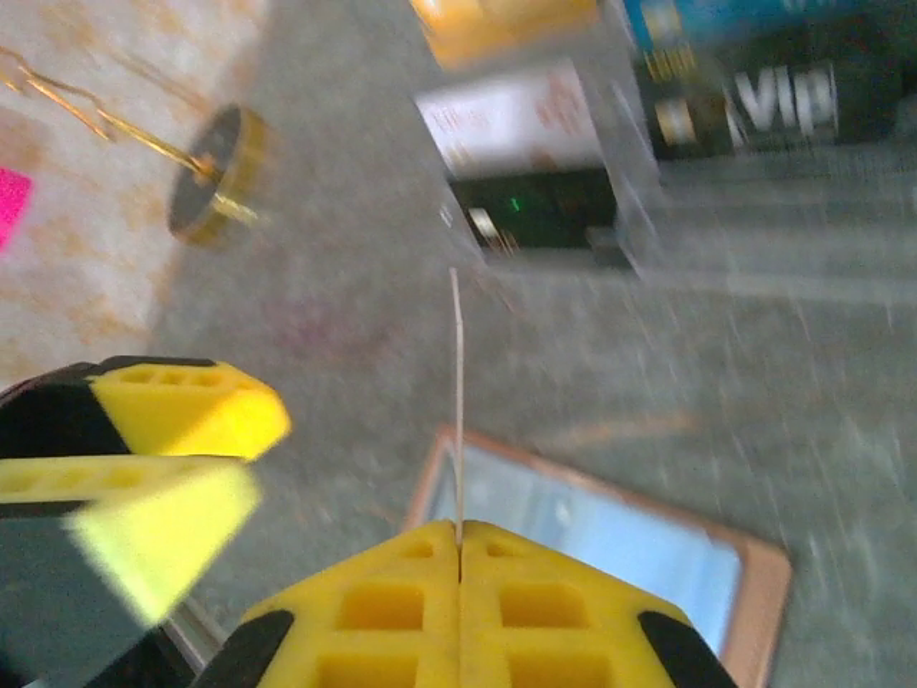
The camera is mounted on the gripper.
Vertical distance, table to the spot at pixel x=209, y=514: 13.8 centimetres.
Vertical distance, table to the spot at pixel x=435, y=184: 0.0 centimetres.
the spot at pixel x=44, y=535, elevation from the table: 16.9 centimetres.
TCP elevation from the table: 13.2 centimetres.
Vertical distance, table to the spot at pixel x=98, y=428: 14.5 centimetres.
